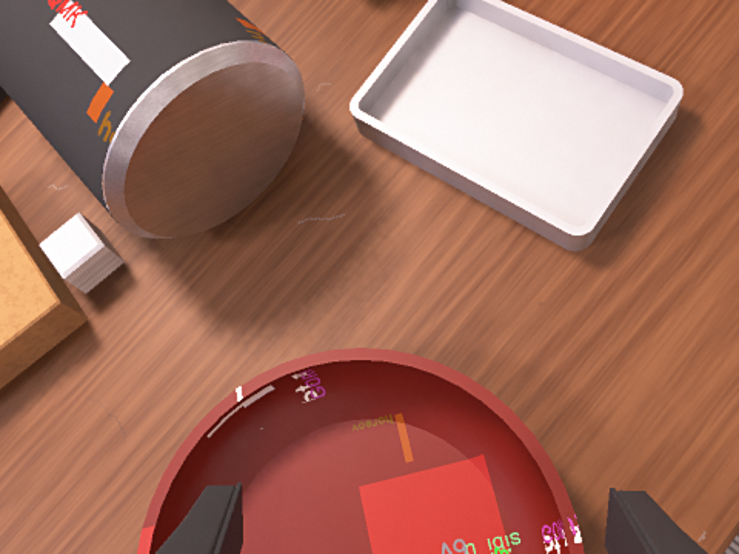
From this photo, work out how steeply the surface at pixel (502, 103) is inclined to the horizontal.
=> 0°.
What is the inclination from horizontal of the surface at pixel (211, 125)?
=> 90°.
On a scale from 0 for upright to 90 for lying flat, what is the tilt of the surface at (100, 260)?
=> 1°.
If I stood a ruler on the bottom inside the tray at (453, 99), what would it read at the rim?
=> 1 cm.
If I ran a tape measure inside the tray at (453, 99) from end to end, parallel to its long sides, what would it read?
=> 9 cm.
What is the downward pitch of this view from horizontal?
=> 67°.
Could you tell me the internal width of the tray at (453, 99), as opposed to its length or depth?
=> 6 cm.
